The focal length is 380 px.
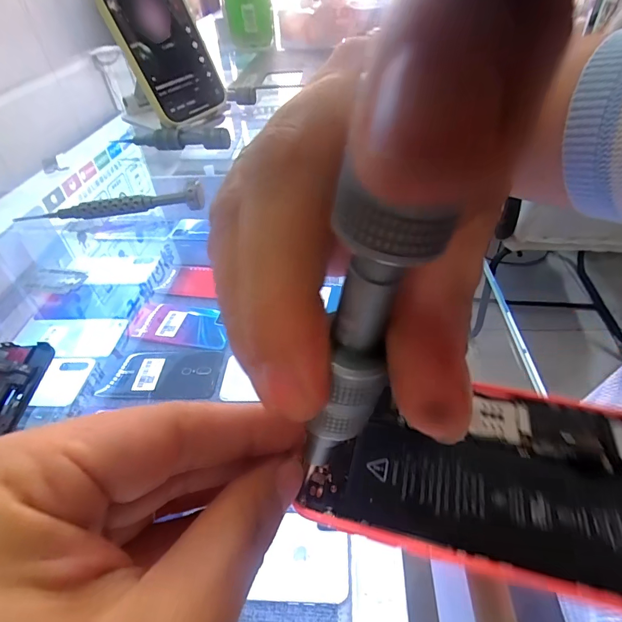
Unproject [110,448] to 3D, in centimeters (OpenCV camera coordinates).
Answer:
(-3.9, 2.7, 7.4)

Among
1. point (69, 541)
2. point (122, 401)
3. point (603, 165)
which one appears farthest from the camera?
point (122, 401)

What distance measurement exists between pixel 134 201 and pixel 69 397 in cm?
35.6

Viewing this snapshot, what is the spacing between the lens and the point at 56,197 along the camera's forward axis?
5.828ft

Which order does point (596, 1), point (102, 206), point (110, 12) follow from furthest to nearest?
point (596, 1), point (110, 12), point (102, 206)

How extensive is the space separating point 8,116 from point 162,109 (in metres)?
1.613

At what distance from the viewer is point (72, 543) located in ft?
0.213

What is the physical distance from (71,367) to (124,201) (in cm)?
36.5

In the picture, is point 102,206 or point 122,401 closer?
point 102,206

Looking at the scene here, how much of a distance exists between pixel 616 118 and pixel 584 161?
0.081 feet

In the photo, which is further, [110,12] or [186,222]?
[186,222]

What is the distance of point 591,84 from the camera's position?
21.5 cm

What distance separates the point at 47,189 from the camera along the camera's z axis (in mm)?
1729

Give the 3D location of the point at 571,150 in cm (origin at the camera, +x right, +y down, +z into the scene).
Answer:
(15.7, -9.6, 22.9)

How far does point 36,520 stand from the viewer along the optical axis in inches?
2.44

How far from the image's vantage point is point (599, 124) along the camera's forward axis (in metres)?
0.214

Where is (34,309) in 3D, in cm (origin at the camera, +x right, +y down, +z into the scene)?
(-119.1, -0.6, 163.9)

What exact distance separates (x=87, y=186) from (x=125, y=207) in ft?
6.886

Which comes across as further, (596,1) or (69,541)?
(596,1)

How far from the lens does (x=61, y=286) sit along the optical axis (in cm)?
169.6

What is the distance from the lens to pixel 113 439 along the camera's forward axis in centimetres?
7.5

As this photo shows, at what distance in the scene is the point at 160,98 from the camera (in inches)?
13.14
